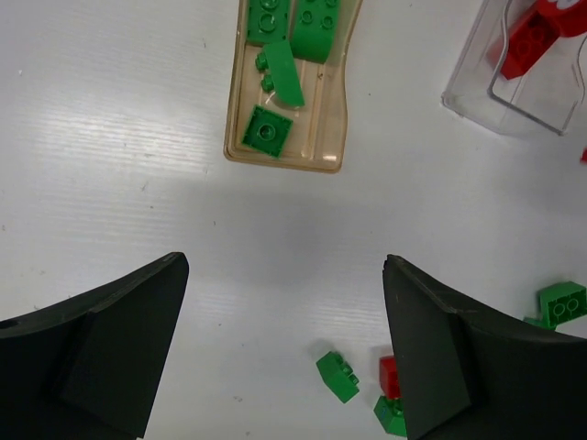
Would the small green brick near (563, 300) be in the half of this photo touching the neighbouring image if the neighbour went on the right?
yes
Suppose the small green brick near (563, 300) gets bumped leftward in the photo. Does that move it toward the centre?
yes
